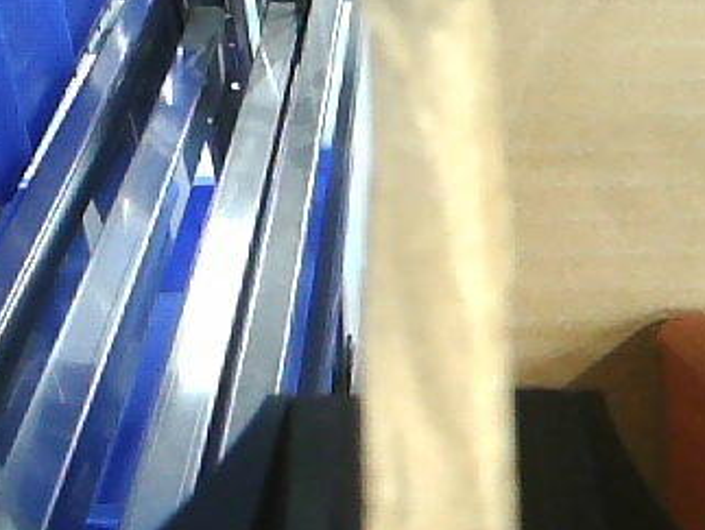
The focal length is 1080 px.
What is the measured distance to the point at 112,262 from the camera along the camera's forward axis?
1.936ft

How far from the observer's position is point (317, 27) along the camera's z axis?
0.80 metres

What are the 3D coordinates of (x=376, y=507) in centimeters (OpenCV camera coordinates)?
(0.2, 1.7, 7.6)

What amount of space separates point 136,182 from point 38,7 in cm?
14.2

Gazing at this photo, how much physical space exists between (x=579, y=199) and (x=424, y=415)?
0.19 meters

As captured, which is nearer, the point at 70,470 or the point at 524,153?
the point at 524,153

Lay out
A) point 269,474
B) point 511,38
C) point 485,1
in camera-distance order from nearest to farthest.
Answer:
point 485,1 → point 269,474 → point 511,38

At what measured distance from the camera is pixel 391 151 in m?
0.08

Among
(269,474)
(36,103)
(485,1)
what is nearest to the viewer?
(485,1)

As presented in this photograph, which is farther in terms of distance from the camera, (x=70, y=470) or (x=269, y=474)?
(x=70, y=470)

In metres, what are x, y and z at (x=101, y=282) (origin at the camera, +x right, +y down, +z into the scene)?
(-0.131, 0.008, 0.578)

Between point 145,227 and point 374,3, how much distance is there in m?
0.55

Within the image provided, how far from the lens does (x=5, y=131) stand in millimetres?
637

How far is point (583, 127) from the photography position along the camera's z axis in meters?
0.26

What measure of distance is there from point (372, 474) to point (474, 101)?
0.090ft

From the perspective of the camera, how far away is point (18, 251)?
1.907 feet

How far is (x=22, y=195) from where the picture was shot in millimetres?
610

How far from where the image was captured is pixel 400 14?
75 millimetres

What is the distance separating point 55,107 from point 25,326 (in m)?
0.19

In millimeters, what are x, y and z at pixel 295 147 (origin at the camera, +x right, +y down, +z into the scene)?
(-34, -70, 639)

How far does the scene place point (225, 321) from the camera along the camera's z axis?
0.51m

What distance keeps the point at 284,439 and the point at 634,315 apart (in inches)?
7.03
